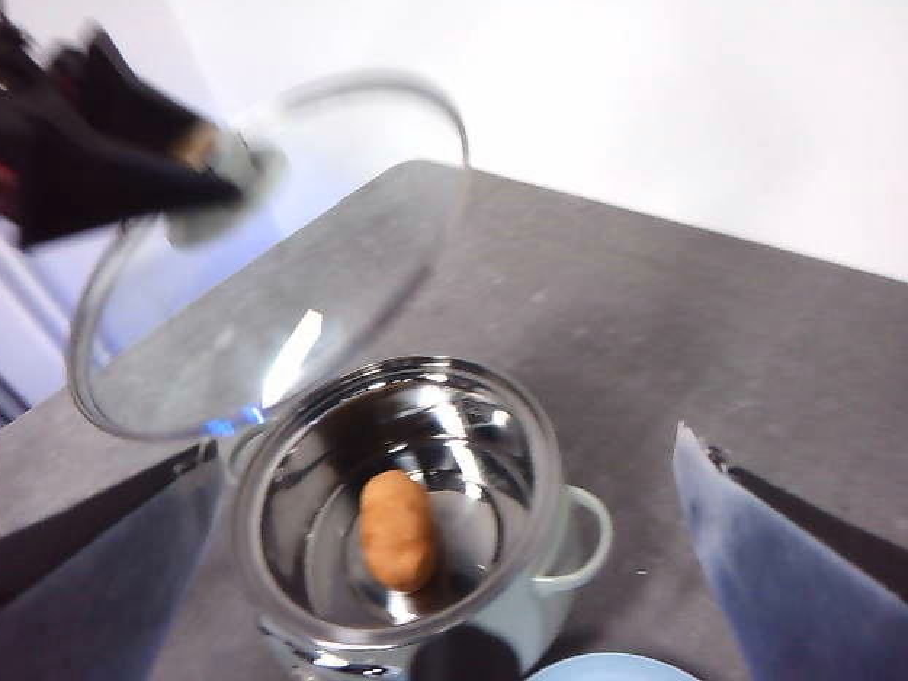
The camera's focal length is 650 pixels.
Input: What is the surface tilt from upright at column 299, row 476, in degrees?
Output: 7 degrees
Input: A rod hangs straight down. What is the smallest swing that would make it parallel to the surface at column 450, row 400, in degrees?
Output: 15 degrees
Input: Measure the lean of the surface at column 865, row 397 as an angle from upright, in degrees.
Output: 90 degrees
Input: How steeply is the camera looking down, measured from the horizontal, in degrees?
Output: 43 degrees
